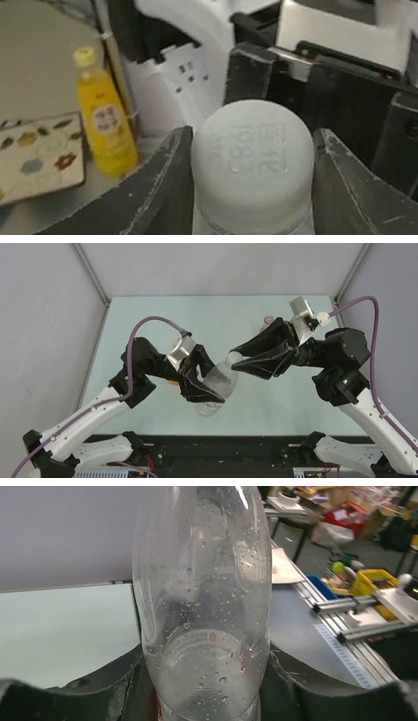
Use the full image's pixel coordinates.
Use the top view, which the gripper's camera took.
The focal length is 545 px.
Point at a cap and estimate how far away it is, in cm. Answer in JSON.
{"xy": [251, 168], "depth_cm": 13.4}
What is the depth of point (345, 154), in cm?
11.7
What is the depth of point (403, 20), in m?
0.235
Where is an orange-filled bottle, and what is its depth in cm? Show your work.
Position in the image: (104, 110)
Opposite edges: (84, 118), (122, 105)
Apparent size = sqrt((122 - 84)^2 + (118 - 105)^2) = 40 px
Actual size ≈ 5.9 cm
Depth = focal length * actual size / apparent size = 545 * 5.9 / 40 = 80.4 cm
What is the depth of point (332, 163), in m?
0.111
